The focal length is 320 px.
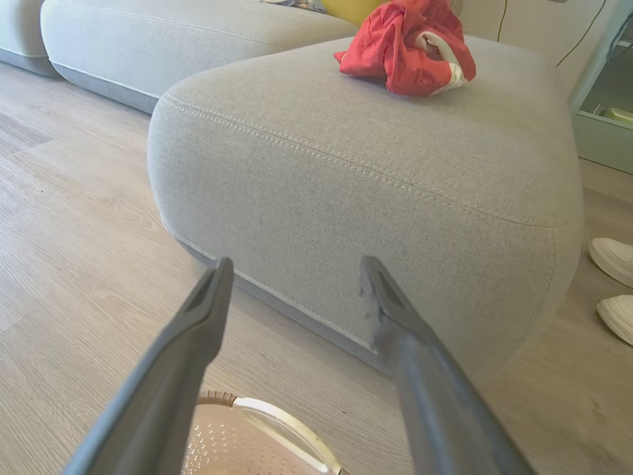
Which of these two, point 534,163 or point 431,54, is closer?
point 534,163

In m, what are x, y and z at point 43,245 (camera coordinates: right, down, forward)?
(-0.539, 0.017, 0.608)

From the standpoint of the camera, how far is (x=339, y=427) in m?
0.456

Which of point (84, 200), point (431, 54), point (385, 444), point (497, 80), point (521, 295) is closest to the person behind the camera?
point (521, 295)

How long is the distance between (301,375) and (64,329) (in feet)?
1.245

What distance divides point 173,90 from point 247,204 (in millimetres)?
191

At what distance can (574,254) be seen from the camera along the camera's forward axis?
309mm

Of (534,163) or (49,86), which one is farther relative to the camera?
(49,86)

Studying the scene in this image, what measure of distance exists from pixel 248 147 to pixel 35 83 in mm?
1424

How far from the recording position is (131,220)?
2.287 feet

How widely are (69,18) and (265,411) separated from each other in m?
1.345

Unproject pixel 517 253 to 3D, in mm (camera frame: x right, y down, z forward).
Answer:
(174, 14, 285)

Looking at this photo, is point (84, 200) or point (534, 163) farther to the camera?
point (84, 200)

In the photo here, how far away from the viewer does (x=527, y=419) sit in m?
0.500

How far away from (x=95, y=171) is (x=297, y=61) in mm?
643

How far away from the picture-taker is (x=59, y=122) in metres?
0.981

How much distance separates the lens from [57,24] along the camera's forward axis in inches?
39.73

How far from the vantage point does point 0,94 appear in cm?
109.0

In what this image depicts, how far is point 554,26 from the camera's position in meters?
1.181

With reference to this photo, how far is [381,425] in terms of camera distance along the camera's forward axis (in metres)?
0.466

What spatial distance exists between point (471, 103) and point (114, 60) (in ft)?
3.521

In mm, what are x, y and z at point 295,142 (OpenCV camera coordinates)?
(-23, -104, 348)

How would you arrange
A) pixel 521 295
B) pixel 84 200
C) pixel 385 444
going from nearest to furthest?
pixel 521 295 < pixel 385 444 < pixel 84 200
